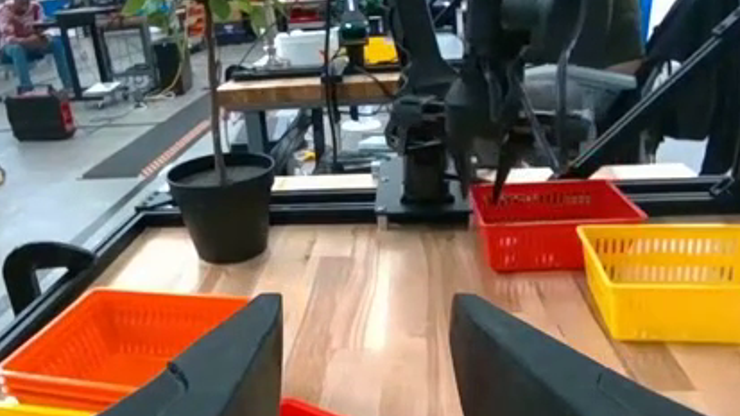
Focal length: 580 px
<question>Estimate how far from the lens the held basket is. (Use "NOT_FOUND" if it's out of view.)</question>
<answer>NOT_FOUND</answer>
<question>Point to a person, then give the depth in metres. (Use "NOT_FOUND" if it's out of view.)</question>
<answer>x=24, y=18, 4.51 meters</answer>
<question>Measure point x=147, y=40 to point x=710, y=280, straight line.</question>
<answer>Just about 5.42 meters.</answer>
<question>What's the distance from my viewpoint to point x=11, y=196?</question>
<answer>3.35 meters or so.</answer>
